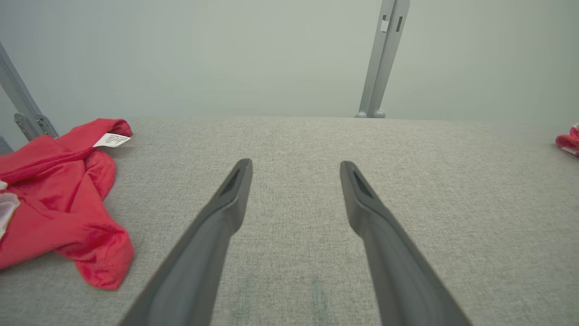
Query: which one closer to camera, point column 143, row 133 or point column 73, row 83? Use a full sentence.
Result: Of point column 143, row 133 and point column 73, row 83, the lower depth value goes to point column 143, row 133.
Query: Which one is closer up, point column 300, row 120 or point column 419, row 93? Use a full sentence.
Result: In the comparison between point column 300, row 120 and point column 419, row 93, the closer to the camera is point column 300, row 120.
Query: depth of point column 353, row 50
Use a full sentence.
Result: Measured from the camera, point column 353, row 50 is 556 mm away.
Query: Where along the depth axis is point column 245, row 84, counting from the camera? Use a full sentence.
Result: Point column 245, row 84 lies at roughly 591 mm from the camera.
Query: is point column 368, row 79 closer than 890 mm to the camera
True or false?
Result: true
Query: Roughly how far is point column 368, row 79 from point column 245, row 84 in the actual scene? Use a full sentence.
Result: The real-world distance between point column 368, row 79 and point column 245, row 84 is approximately 335 mm.
